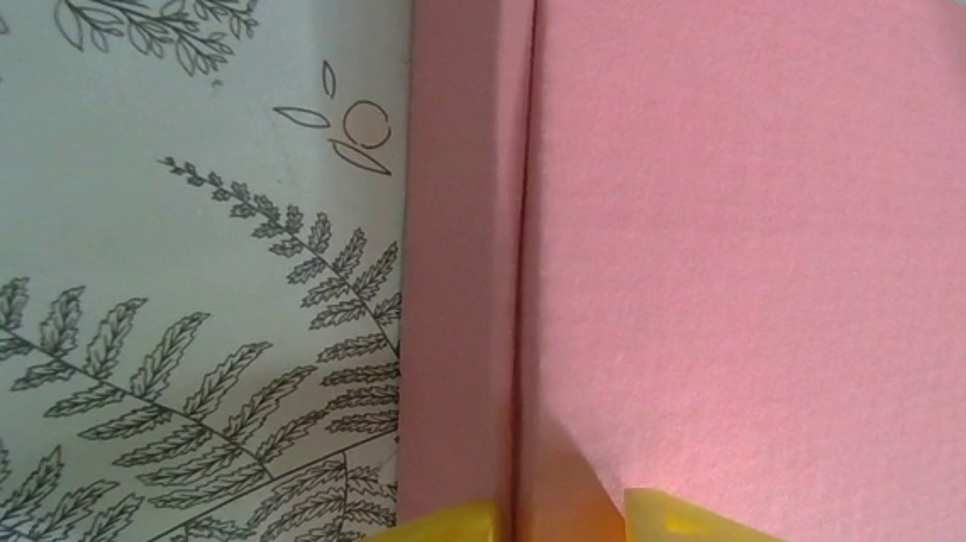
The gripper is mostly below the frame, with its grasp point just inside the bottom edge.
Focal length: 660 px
(1) Tell me whether the pink box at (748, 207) sits left of the fingers.
Solution: No.
(2) For this image, determine the depth of the pink box. Report lengths in inches. Just the number.
Solution: 4.2
